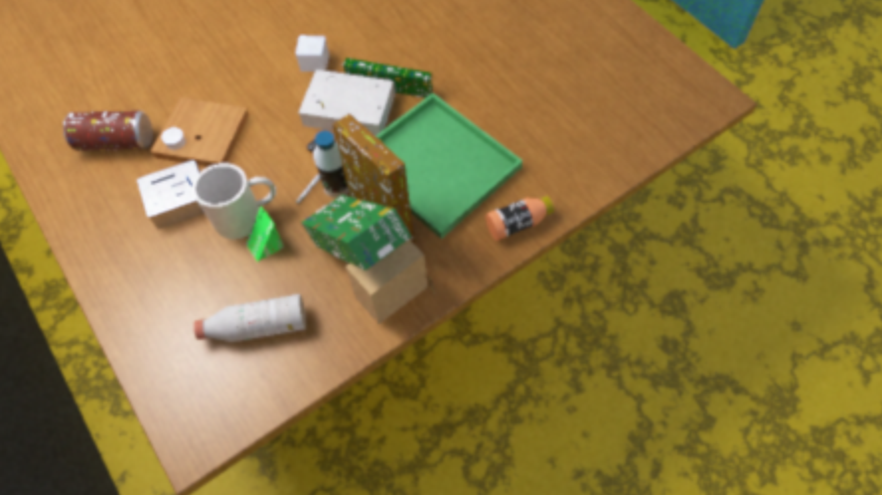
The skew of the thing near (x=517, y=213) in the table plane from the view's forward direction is 70°.
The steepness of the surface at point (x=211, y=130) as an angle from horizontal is 1°.
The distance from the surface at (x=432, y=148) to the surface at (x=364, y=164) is 27.1 centimeters.
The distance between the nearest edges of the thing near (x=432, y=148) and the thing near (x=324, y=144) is 2.5 centimeters.
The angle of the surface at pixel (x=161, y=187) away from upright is 87°.
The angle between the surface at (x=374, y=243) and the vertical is 42°.
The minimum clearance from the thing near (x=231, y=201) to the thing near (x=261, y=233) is 1.3 centimeters.
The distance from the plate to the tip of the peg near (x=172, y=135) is 1.8 centimeters.
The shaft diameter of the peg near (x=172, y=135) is 3.3 centimeters.
